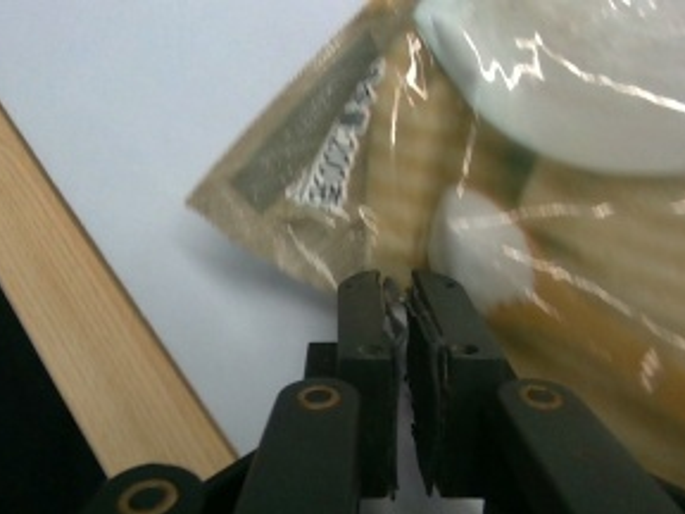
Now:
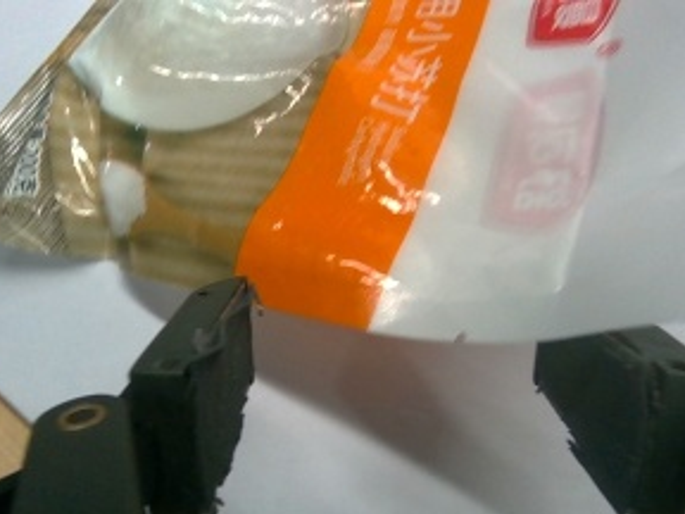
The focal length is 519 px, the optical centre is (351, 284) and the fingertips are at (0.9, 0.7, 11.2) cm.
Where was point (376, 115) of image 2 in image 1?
out of view
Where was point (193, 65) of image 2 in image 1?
[626, 69]
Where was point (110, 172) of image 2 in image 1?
[463, 208]
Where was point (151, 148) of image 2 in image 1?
[538, 187]
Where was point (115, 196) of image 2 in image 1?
[472, 252]
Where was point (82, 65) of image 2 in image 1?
[440, 28]
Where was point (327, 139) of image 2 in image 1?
out of view
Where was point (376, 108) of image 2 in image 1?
out of view
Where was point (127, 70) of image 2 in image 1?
[521, 54]
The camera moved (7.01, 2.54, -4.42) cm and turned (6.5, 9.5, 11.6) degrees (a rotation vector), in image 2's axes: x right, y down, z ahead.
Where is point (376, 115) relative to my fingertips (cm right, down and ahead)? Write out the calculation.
In image 1: out of view, so can't triangulate
Estimated depth: about 13.1 cm
Right of the camera = (x - centre x) * depth / focal length = (376 - 351) * 13.1 / 519 = 0.6 cm
Down from the camera = (y - centre y) * depth / focal length = (115 - 284) * 13.1 / 519 = -4.3 cm
From the fingertips = (right, down, depth) - fingertips = (0.6, -4.3, 13.1) - (0.9, 0.7, 11.2) = (-0.3, -5.0, 1.9) cm
Would the fingertips close on that exact spot? no
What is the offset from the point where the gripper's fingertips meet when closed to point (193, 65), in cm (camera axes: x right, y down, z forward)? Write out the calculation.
In image 1: (626, 69)
Lens distortion: small
Corrected for the turn = (626, 69) rotated by (-6.5, -9.5, -11.6) degrees = (478, 109)
Shift in x = 478 - 193 = 285 px
Pixels from centre = 478 - 351 = 127 px
Depth = (focal length * move right - pixels from centre * move ahead) / shift = (519 * 7.01 - 127 * (-4.42)) / 285 = (3638.19 - (-561.34)) / 285 = 4199.53 / 285 = 14.7 cm
Right of the camera = (x - centre x) * depth / focal length = (193 - 351) * 14.7 / 519 = -4.5 cm
Down from the camera = (y - centre y) * depth / focal length = (65 - 284) * 14.7 / 519 = -6.2 cm
From the fingertips = (right, down, depth) - fingertips = (-4.5, -6.2, 14.7) - (0.9, 0.7, 11.2) = (-5.4, -6.9, 3.5) cm
Would the fingertips close on that exact spot? no
